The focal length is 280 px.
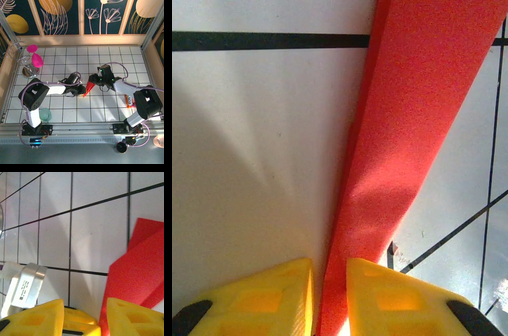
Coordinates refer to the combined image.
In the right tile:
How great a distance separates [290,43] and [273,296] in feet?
0.219

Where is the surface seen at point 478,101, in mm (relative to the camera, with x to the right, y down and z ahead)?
(73, -35, 151)

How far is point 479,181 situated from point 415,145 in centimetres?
8.4

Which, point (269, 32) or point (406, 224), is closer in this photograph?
point (269, 32)

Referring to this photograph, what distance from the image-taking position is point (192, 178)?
0.206ft

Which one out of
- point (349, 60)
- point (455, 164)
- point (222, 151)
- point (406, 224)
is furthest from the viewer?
point (455, 164)

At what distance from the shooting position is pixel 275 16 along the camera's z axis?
0.228ft

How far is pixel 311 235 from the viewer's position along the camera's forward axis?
9.1cm

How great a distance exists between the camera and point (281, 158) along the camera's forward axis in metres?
0.078

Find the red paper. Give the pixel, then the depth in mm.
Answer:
(415, 140), 108 mm

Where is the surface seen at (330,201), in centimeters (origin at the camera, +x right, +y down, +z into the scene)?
(-0.3, 1.1, 9.3)

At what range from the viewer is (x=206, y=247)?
68 millimetres

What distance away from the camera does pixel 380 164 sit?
0.099 meters

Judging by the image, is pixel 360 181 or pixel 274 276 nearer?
pixel 274 276

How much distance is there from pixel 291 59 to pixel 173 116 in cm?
3.4

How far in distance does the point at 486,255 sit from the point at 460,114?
0.386 feet

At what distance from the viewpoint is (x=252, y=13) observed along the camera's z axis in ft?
0.215

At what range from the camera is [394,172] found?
10.5 cm
